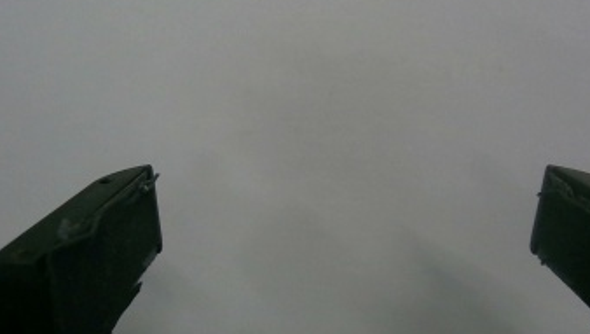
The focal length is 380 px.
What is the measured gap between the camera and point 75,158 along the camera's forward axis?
152 mm

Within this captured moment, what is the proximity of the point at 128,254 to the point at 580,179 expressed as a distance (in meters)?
0.092

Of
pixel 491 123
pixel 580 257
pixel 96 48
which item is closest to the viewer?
pixel 580 257

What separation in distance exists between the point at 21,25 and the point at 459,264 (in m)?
0.221

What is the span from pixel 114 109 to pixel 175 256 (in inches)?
2.81

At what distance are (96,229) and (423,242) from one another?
101 mm

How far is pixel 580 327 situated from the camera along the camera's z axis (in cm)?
11.6

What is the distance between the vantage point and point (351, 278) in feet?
0.412

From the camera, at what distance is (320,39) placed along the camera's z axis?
170 millimetres

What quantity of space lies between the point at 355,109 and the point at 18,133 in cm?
13.8

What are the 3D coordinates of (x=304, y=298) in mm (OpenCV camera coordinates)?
(3, 42, 124)

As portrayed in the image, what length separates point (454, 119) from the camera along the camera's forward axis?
14.7cm

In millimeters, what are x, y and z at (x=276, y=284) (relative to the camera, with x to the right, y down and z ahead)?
(-6, 38, 126)

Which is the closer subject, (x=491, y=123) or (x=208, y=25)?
(x=491, y=123)

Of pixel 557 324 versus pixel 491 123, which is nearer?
pixel 557 324

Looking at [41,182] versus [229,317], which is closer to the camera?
[229,317]

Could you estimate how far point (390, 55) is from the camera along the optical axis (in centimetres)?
16.3

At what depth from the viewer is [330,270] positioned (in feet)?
0.417

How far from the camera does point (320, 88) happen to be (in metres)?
0.159

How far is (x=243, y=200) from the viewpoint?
140 millimetres

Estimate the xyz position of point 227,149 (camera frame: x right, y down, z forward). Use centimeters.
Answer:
(-2.6, -0.7, 15.0)

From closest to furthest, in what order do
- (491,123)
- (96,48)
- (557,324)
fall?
(557,324), (491,123), (96,48)

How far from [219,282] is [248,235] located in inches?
0.71
